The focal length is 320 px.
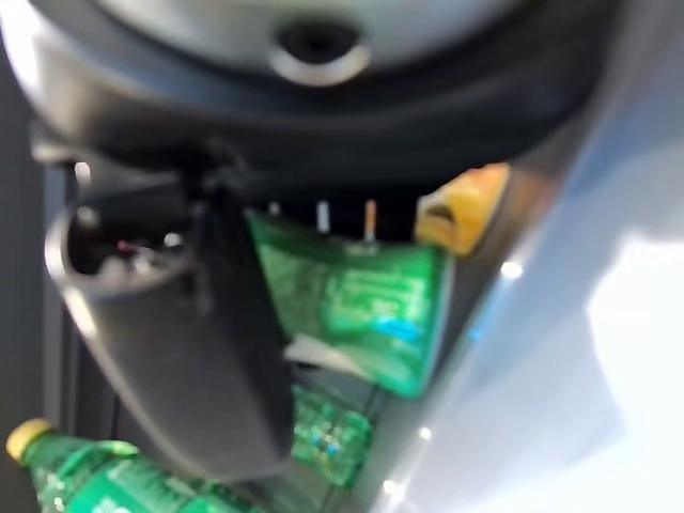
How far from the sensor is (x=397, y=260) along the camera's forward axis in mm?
80

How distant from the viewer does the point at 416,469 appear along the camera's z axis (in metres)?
0.115

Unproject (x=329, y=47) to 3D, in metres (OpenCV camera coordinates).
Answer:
(-0.002, -0.029, 0.044)

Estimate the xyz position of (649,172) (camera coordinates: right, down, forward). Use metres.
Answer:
(0.091, -0.027, 0.096)

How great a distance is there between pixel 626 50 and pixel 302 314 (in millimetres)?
125

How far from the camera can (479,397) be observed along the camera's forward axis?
114mm

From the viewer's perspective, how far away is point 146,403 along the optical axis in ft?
0.200

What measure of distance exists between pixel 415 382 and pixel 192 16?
0.079 metres

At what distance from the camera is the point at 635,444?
0.309ft

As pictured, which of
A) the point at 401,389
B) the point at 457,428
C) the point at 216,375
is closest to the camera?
the point at 216,375

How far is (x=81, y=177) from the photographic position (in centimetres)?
5.6

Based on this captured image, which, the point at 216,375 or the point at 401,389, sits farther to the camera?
the point at 401,389

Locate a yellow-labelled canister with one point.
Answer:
(462, 206)

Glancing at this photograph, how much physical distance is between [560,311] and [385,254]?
0.067 m

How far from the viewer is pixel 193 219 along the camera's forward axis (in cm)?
5.4

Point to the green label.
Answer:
(358,305)

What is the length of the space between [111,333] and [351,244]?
0.055 metres

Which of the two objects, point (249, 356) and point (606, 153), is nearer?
point (249, 356)

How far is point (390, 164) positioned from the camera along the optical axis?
0.186 ft
